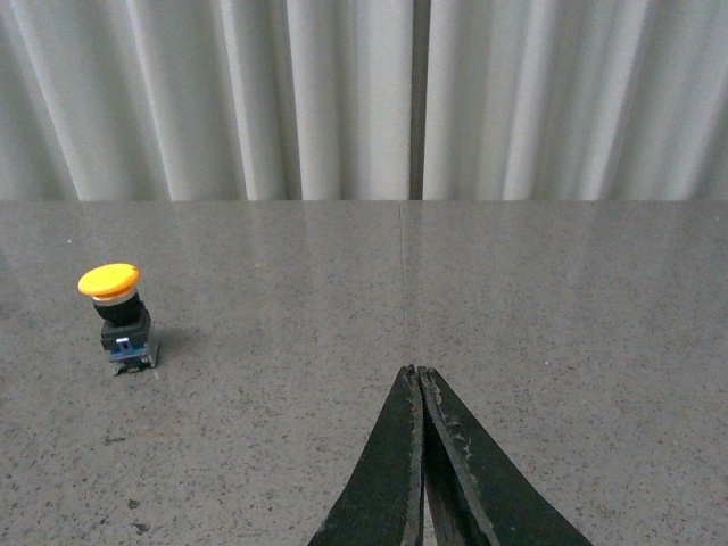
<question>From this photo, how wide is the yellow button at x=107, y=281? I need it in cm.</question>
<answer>3.7</answer>
